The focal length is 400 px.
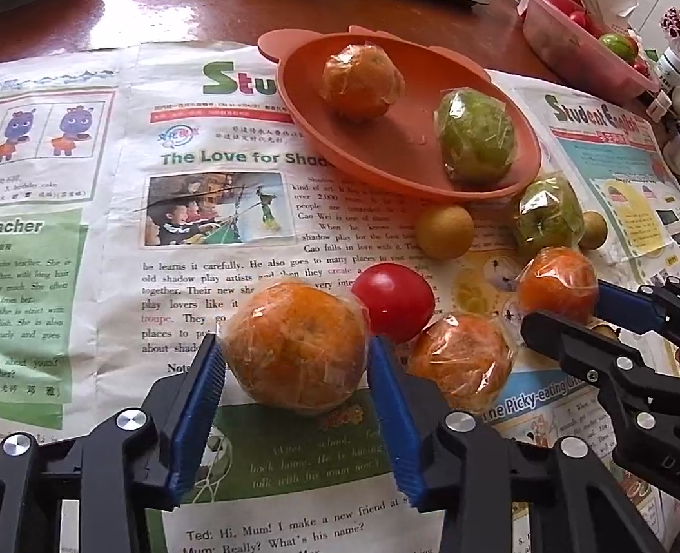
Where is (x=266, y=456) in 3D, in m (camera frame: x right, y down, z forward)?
(-0.023, 0.059, 0.120)

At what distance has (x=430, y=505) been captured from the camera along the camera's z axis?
0.069 meters

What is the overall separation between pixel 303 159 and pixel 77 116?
4.80 inches

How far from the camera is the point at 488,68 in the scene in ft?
1.017

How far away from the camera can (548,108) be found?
0.969 feet

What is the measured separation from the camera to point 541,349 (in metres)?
0.153

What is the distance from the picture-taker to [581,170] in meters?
0.264

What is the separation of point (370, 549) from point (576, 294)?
0.407 feet

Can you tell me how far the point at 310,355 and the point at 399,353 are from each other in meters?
0.051

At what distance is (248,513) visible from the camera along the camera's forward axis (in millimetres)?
109

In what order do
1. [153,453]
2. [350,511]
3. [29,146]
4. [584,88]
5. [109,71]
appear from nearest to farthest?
[153,453]
[350,511]
[29,146]
[109,71]
[584,88]

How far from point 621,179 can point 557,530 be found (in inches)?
13.57

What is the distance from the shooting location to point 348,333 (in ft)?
0.367

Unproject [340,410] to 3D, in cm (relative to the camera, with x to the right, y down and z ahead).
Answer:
(0.1, 4.7, 13.4)

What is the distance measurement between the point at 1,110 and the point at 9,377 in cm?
15.5

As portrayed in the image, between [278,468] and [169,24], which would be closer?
[278,468]

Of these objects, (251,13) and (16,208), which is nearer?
(16,208)

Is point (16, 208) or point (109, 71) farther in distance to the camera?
point (109, 71)

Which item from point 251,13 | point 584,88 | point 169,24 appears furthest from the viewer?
point 584,88

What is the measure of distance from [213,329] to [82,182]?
9.1 cm

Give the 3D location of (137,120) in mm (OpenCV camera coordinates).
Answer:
(-100, -78, 169)

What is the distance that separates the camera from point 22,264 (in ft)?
0.395

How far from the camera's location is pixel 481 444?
0.074 metres
